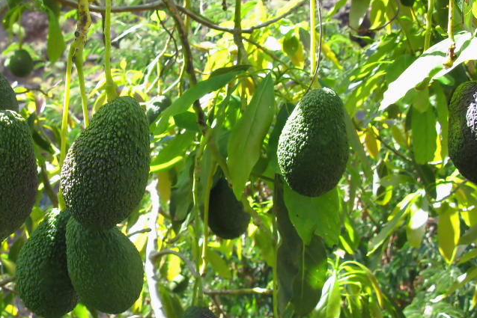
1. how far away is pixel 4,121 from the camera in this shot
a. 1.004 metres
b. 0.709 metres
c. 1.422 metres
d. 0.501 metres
b. 0.709 metres
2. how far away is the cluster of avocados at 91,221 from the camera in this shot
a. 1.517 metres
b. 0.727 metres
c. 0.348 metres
b. 0.727 metres
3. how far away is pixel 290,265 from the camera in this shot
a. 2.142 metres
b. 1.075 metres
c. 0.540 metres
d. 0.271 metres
b. 1.075 metres
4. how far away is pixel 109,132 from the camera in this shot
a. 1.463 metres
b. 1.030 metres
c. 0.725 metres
c. 0.725 metres
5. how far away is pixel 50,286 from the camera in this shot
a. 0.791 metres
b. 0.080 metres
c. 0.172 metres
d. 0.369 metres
a. 0.791 metres
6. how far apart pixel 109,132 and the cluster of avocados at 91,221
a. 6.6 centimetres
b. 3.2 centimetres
a. 6.6 centimetres
